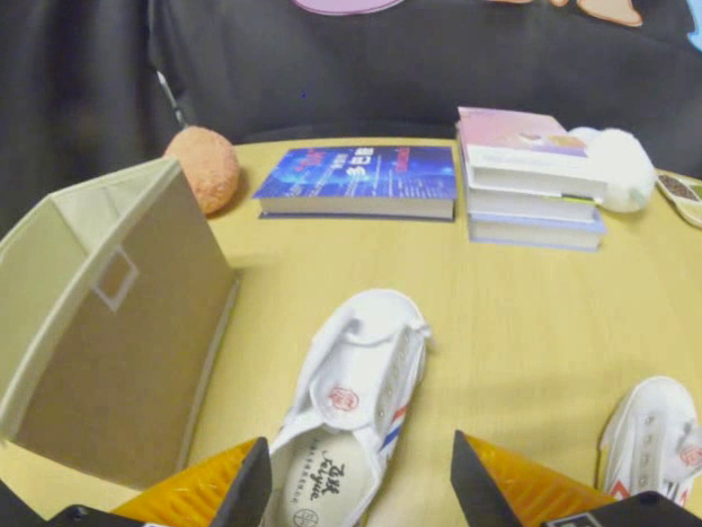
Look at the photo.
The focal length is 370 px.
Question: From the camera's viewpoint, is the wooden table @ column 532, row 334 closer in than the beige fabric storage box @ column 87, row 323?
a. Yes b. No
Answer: b

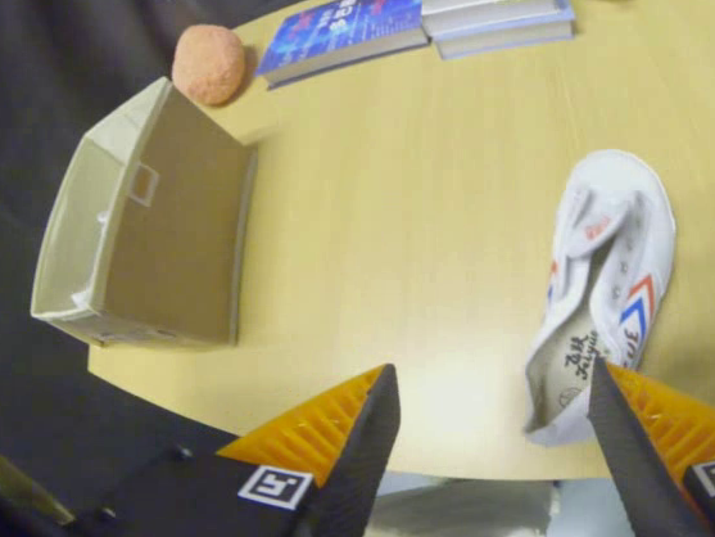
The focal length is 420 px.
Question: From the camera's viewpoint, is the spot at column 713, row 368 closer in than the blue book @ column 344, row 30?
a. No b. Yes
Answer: b

